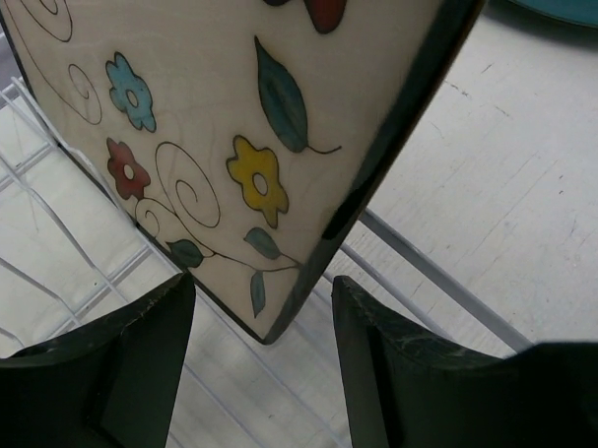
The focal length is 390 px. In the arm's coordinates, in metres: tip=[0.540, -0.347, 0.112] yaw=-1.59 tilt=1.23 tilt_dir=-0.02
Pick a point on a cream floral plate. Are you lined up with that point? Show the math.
Cream floral plate: pixel (244, 123)
Spot straight below the gripper: (262, 293)
Gap right in the image ≈ -0.004 m
Gap up in the image ≈ 0.037 m
Image right, in the arm's axes = (cos(yaw), sin(yaw)) = (cos(-1.59), sin(-1.59)) = (-0.019, -1.000)
Image up, in the arm's axes = (-sin(yaw), cos(yaw)) = (1.000, -0.019)
Move = gap right × image right + gap up × image up = -0.004 × (-0.019, -1.000) + 0.037 × (1.000, -0.019) = (0.037, 0.003) m
New position = tip + move = (0.540, -0.347) + (0.037, 0.003) = (0.577, -0.344) m
Distance to move = √(0.037² + 0.003²) = 0.037 m
Lined up (within 0.02 m)? 0.037 ≥ 0.02, so no
